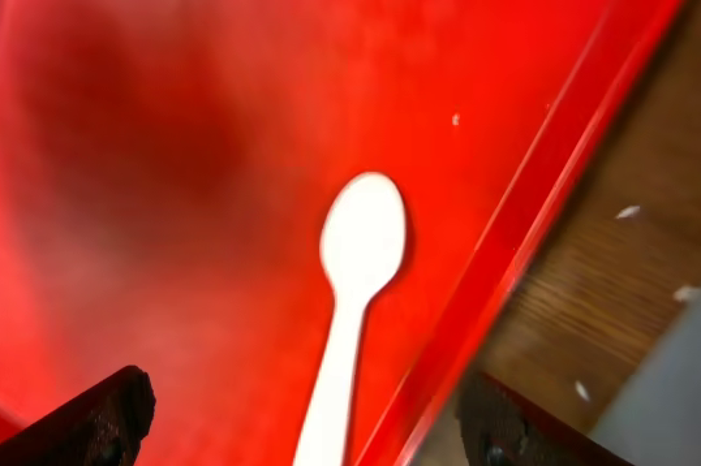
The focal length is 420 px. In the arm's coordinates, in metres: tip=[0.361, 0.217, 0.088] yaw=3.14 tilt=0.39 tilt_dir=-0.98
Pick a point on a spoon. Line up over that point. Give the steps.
Spoon: pixel (362, 236)
Going straight down, the gripper lands at: (349, 293)
Error right in the image ≈ 0.006 m
Error up in the image ≈ 0.024 m
Image right, in the arm's axes = (cos(yaw), sin(yaw)) = (cos(3.14), sin(3.14)) = (-1.000, 0.002)
Image up, in the arm's axes = (-sin(yaw), cos(yaw)) = (-0.002, -1.000)
Move = error right * image right + error up * image up = 0.006 * (-1.000, 0.002) + 0.024 * (-0.002, -1.000) = (-0.006, -0.024) m
Target = tip + move = (0.361, 0.217) + (-0.006, -0.024) = (0.355, 0.193) m
Distance to move = sqrt((-0.006)^2 + (-0.024)^2) = 0.025 m
Lined up already (within 0.02 m)? 0.025 >= 0.02, so no
